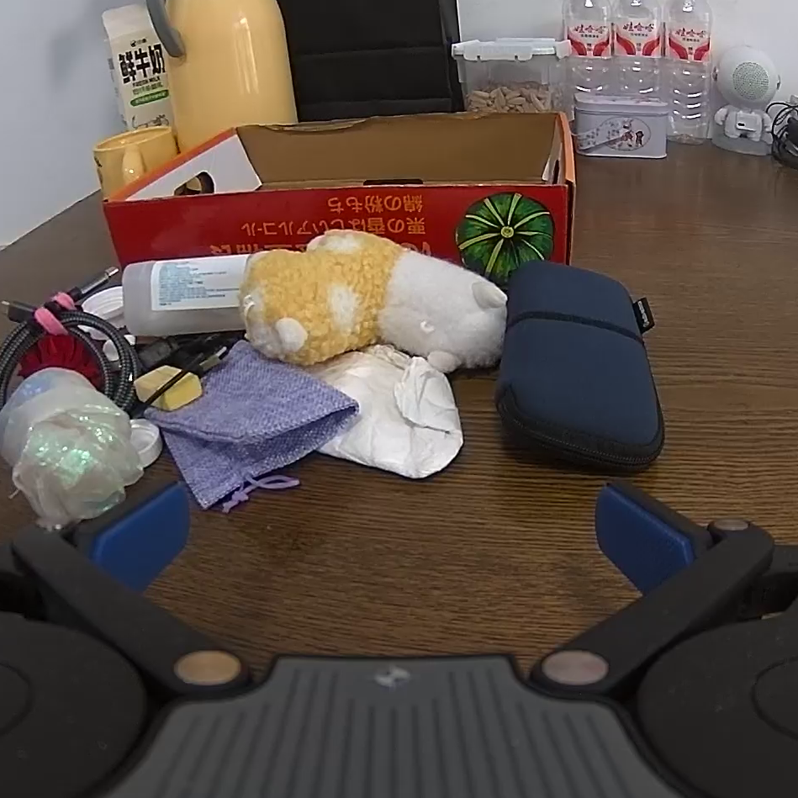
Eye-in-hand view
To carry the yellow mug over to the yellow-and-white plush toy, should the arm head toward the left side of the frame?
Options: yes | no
no
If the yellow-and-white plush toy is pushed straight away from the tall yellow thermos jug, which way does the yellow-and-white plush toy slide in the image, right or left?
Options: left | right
right
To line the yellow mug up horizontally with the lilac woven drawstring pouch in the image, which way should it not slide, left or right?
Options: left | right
left
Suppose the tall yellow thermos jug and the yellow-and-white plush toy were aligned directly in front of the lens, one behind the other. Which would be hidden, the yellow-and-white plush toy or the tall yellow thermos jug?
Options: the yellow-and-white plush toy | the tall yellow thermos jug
the tall yellow thermos jug
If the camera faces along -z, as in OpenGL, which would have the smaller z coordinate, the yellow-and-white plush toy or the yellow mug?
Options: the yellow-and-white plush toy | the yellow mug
the yellow mug
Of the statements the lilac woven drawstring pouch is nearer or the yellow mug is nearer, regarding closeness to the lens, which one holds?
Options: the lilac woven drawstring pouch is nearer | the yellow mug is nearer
the lilac woven drawstring pouch is nearer
